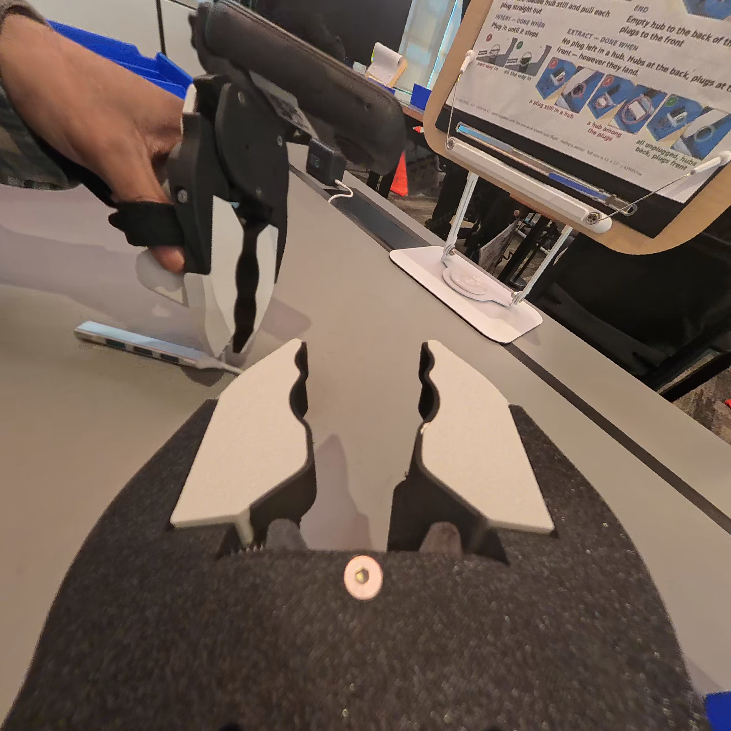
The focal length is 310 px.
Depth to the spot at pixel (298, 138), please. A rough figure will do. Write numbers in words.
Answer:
Two hundred forty-nine centimetres.
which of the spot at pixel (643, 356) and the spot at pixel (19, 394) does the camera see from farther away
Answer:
The spot at pixel (643, 356).
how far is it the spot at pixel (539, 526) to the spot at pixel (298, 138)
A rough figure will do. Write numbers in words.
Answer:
Three hundred twelve centimetres.
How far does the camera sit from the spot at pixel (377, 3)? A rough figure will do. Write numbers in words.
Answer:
Three hundred forty-two centimetres.
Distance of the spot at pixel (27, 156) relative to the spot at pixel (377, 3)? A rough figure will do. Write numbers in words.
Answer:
Five hundred twelve centimetres.
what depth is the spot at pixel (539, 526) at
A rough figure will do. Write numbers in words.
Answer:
Six centimetres.
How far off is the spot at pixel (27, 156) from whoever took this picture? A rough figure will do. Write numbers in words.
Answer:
Sixteen centimetres.
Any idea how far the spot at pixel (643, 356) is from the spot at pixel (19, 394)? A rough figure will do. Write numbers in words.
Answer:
One hundred thirty-three centimetres.
